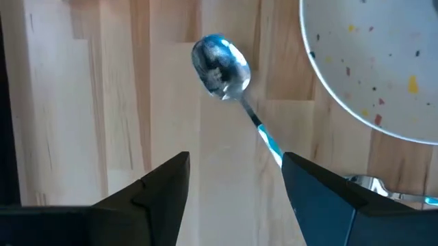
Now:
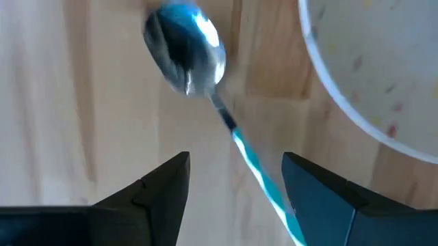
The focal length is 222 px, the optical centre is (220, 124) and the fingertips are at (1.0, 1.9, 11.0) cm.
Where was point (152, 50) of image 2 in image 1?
[197, 69]
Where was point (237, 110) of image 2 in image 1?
[260, 110]
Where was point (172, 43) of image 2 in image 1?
[211, 63]
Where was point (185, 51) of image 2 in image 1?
[221, 69]
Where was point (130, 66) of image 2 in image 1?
[179, 82]
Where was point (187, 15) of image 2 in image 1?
[220, 43]
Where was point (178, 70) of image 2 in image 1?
[216, 82]
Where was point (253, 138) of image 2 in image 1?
[275, 132]
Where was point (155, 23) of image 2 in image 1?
[200, 51]
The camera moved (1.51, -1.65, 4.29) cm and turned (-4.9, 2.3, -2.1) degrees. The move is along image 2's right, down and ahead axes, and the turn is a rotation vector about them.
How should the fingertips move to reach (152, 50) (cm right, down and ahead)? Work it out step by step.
Same point in image 1: (197, 69)
Lens distortion: small
Without the rotation = (197, 69) rotated by (4.9, -2.3, 2.1) degrees = (190, 47)
Parallax in x = 190 - 152 = 38 px
Pixels from centre = 190 - 220 = -30 px
Depth = (focal length * move right - pixels from centre * move ahead) / parallax = (222 * 1.51 - (-30) * 4.29) / 38 = (335.22 - (-128.7)) / 38 = 463.92 / 38 = 12.2 cm
Right of the camera = (x - centre x) * depth / focal length = (152 - 220) * 12.2 / 222 = -3.7 cm
Down from the camera = (y - centre y) * depth / focal length = (50 - 124) * 12.2 / 222 = -4.1 cm
Offset = (right, down, depth) - fingertips = (-3.7, -4.1, 12.2) - (1.0, 1.9, 11.0) = (-4.7, -6.0, 1.2) cm
Is that point where the fingertips would close? no
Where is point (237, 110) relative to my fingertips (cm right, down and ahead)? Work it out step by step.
Same point in image 1: (260, 110)
Lens distortion: small
Without the rotation = (260, 110) rotated by (4.9, -2.3, 2.1) degrees = (252, 92)
Parallax in y = 92 - 110 = -18 px
Pixels from centre = 92 - 124 = -32 px
Depth = (focal length * move down - pixels from centre * move ahead) / parallax = (222 * (-1.65) - (-32) * 4.29) / (-18) = (-366.3 - (-137.28)) / (-18) = -229.02 / (-18) = 12.7 cm
Right of the camera = (x - centre x) * depth / focal length = (237 - 220) * 12.7 / 222 = 1.0 cm
Down from the camera = (y - centre y) * depth / focal length = (110 - 124) * 12.7 / 222 = -0.8 cm
Offset = (right, down, depth) - fingertips = (1.0, -0.8, 12.7) - (1.0, 1.9, 11.0) = (0.0, -2.7, 1.7) cm
Is that point where the fingertips would close? no
